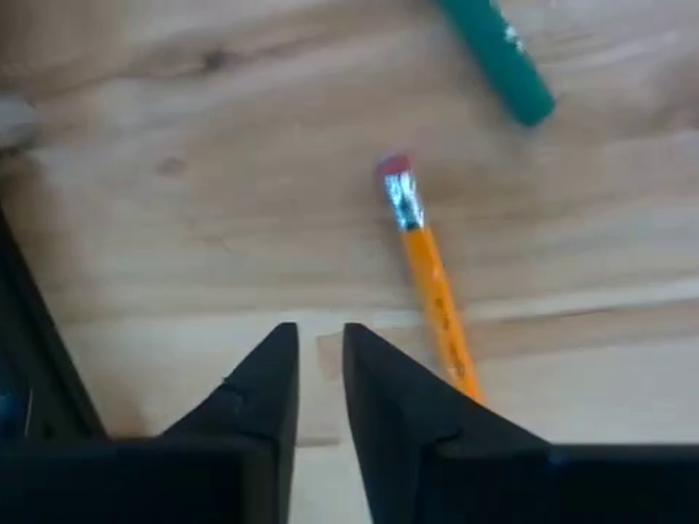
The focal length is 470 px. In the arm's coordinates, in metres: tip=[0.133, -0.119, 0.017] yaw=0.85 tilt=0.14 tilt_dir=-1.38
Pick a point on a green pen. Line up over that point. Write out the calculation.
Green pen: pixel (498, 58)
Spot straight below the gripper: (327, 294)
Error right in the picture ≈ 0.034 m
Error up in the picture ≈ 0.060 m
Picture right, in the arm's axes = (cos(yaw), sin(yaw)) = (cos(0.85), sin(0.85)) = (0.660, 0.751)
Picture up, in the arm's axes = (-sin(yaw), cos(yaw)) = (-0.751, 0.660)
Move = error right × picture right + error up × picture up = 0.034 × (0.660, 0.751) + 0.060 × (-0.751, 0.660) = (-0.023, 0.065) m
New position = tip + move = (0.133, -0.119) + (-0.023, 0.065) = (0.110, -0.054) m
Distance to move = √((-0.023)² + 0.065²) = 0.069 m
Lined up to begin with (within 0.02 m)? 0.069 ≥ 0.02, so no
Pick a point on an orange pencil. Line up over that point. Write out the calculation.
Orange pencil: pixel (433, 277)
Spot straight below the gripper: (327, 294)
Error right in the picture ≈ 0.027 m
Error up in the picture ≈ 0.009 m
Picture right, in the arm's axes = (cos(yaw), sin(yaw)) = (cos(0.85), sin(0.85)) = (0.660, 0.751)
Picture up, in the arm's axes = (-sin(yaw), cos(yaw)) = (-0.751, 0.660)
Move = error right × picture right + error up × picture up = 0.027 × (0.660, 0.751) + 0.009 × (-0.751, 0.660) = (0.011, 0.026) m
New position = tip + move = (0.133, -0.119) + (0.011, 0.026) = (0.144, -0.093) m
Distance to move = √(0.011² + 0.026²) = 0.028 m
Lined up to begin with (within 0.02 m)? 0.028 ≥ 0.02, so no
